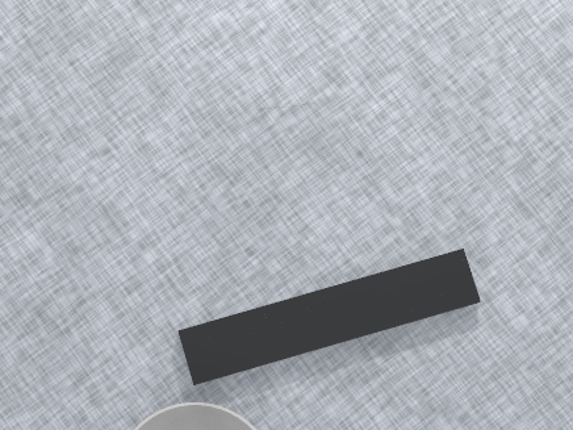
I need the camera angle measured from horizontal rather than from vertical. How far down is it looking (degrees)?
77

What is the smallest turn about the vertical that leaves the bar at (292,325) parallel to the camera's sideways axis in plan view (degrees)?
17

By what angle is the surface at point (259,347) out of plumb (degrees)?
90

